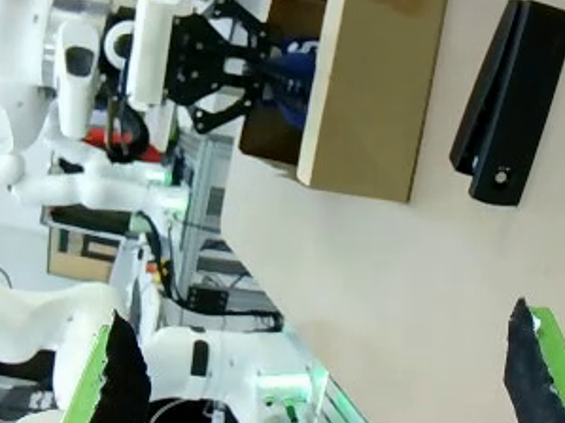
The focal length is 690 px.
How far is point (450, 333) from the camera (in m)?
0.446
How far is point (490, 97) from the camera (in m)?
0.403
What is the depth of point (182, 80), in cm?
58.8
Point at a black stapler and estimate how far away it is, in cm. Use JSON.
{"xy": [503, 123], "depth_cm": 39.1}
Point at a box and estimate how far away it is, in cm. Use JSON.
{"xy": [373, 14], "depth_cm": 52.1}
